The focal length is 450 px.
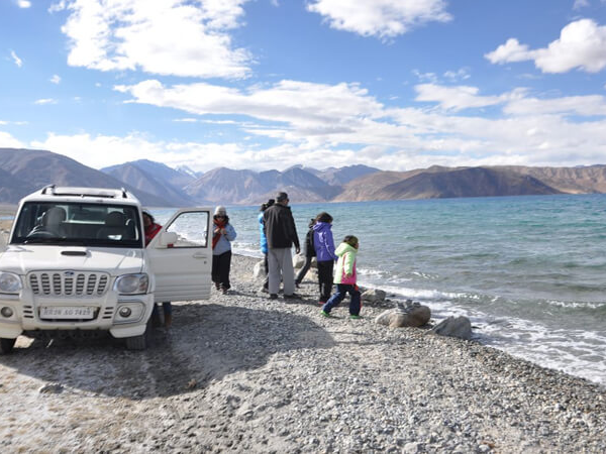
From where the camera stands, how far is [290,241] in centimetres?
1025

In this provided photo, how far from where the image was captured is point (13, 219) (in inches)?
276

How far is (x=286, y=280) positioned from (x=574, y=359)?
20.1 feet

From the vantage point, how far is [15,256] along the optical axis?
6.06 metres

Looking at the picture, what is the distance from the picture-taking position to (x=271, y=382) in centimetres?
554

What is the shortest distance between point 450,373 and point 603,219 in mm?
56502

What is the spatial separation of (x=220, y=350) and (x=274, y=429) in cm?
253

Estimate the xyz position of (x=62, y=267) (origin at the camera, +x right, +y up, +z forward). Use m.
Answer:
(-3.07, -0.52, 5.82)

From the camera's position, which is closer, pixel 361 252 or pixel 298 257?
pixel 298 257

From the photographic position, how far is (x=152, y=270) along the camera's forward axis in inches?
262

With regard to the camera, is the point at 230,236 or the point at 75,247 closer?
the point at 75,247

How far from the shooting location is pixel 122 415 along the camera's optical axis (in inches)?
188

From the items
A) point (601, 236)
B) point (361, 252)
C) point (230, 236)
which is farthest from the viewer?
point (601, 236)

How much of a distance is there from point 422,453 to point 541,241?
29.0 m

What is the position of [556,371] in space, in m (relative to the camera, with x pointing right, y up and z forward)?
(4.21, -2.41, 7.47)

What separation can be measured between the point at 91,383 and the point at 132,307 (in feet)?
3.42

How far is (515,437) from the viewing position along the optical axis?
14.8 feet

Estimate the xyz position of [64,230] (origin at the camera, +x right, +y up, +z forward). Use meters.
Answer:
(-3.60, -0.06, 6.90)

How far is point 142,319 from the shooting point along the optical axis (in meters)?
6.24

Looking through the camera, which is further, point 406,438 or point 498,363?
point 498,363

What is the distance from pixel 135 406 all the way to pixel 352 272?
5.03 meters

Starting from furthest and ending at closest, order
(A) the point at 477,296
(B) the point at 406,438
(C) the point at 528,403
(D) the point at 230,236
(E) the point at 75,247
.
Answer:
(A) the point at 477,296 > (D) the point at 230,236 > (E) the point at 75,247 > (C) the point at 528,403 > (B) the point at 406,438

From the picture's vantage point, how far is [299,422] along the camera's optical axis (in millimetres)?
4598
